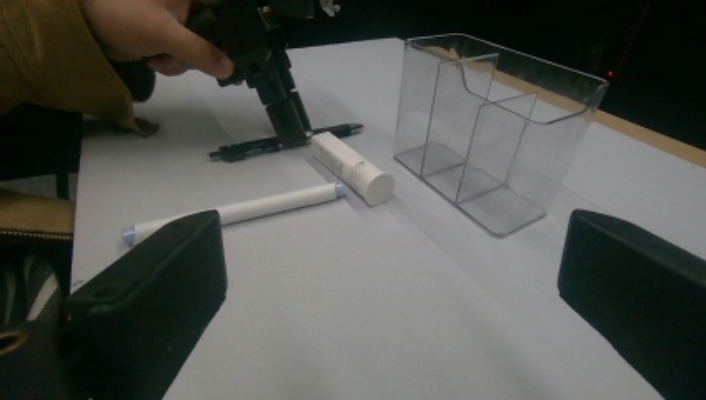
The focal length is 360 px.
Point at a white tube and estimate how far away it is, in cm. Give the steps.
Pixel: (372, 182)
Edges: (341, 178), (360, 157)
Span in the image = √((360 - 341)² + (178 - 157)²) = 28 px
True span ≈ 2.2 cm
Distance from the camera = focal length · true span / span in the image = 360 · 2.2 / 28 = 28.3 cm
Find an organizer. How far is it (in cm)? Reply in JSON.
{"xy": [498, 107], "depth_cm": 21.3}
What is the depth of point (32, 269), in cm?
26.3
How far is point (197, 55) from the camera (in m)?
0.269
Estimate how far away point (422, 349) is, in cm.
18.0
